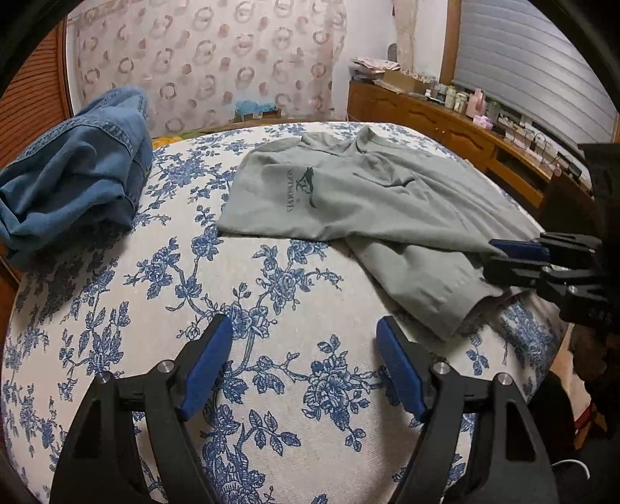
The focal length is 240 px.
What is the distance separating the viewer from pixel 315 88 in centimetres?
173.1

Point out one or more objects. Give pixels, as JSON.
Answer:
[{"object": "pants", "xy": [77, 174]}]

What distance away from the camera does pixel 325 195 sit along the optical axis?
0.182 m

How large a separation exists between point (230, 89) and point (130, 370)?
2.092 m

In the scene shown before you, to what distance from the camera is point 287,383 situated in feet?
0.344

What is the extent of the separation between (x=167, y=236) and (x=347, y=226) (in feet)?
0.457

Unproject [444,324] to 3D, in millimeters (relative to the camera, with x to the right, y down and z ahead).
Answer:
(77, 35, 113)

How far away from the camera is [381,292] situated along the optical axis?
14.4 centimetres

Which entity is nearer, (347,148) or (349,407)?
(349,407)

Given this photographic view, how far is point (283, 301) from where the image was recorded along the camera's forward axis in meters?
0.137

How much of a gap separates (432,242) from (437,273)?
0.105 feet

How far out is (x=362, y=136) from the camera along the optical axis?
304 mm

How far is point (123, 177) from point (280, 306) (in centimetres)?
16.0

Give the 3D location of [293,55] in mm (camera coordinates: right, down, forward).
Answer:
(-81, -1709, 1457)

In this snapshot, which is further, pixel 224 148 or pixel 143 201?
pixel 224 148

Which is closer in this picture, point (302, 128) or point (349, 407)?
point (349, 407)

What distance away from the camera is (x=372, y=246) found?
0.159 meters

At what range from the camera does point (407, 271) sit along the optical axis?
0.143 m
